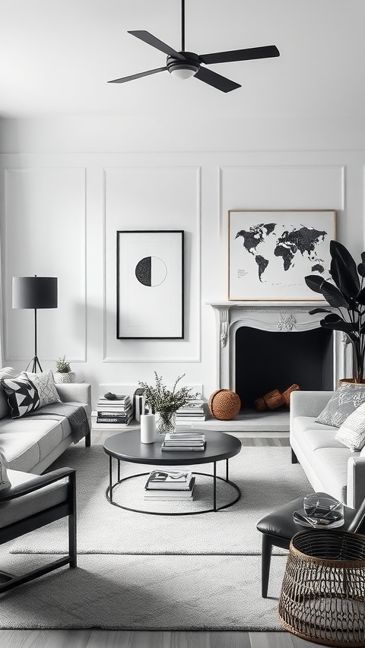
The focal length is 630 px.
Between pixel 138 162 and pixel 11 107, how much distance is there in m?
1.33

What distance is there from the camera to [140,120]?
20.8ft

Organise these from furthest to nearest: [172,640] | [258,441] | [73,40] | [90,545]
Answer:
[258,441] > [73,40] > [90,545] > [172,640]

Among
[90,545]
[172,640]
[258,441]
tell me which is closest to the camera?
[172,640]

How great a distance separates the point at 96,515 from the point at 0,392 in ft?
4.61

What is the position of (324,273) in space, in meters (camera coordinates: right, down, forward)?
(1.43, -0.51, 6.39)

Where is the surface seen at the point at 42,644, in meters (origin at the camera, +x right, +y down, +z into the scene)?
(-0.54, 1.24, 2.45)

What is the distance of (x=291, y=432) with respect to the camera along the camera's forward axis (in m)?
4.94

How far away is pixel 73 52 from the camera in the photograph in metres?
4.55

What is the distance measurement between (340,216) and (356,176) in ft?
1.39

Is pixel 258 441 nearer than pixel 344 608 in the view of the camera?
No

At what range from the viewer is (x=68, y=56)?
4646 mm

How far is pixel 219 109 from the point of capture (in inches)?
240

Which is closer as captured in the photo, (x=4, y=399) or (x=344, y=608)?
(x=344, y=608)

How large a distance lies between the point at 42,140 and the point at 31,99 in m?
0.72

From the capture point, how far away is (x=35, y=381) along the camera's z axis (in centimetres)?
507

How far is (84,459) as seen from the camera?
5.03 meters

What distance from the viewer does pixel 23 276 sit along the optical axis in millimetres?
6541

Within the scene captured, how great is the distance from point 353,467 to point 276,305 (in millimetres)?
3317

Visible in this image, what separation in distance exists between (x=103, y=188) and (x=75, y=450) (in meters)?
2.69

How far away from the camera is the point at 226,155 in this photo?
6.38 meters

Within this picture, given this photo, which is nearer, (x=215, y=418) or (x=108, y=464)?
(x=108, y=464)

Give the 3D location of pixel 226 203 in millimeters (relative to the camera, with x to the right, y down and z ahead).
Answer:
(444, -1230, 6412)
